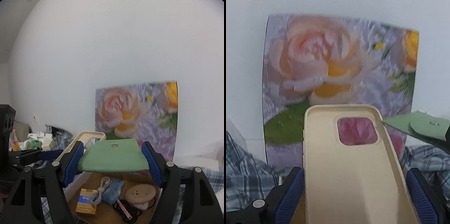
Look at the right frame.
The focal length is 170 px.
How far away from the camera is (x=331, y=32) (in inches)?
11.14

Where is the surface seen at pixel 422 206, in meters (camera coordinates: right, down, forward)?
(0.046, 0.052, 0.075)

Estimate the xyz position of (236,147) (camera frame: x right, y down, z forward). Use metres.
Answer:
(-0.207, 0.067, 0.296)

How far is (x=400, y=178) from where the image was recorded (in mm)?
111

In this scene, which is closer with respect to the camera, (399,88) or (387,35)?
(387,35)

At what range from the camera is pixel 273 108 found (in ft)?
0.981

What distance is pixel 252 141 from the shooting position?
0.402m

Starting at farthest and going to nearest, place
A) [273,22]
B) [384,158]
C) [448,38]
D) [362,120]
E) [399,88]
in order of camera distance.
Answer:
[448,38], [399,88], [273,22], [362,120], [384,158]

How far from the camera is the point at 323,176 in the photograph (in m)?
0.118

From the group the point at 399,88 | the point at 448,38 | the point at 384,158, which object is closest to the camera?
the point at 384,158

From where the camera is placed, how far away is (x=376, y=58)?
0.303 metres

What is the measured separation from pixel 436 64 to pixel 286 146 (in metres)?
0.422

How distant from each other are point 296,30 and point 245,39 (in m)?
0.119

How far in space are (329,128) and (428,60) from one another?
373 millimetres

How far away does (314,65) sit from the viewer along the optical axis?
0.960 feet

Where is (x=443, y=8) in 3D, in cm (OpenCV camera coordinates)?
(26.3, -28.0, 32.0)

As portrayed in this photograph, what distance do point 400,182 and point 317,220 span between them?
0.064 meters

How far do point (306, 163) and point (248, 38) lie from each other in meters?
0.303

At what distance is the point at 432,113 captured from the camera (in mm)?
475

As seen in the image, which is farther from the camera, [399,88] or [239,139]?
[239,139]

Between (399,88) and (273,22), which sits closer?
(273,22)

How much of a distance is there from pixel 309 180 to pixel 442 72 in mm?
463

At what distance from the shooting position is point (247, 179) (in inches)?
9.30
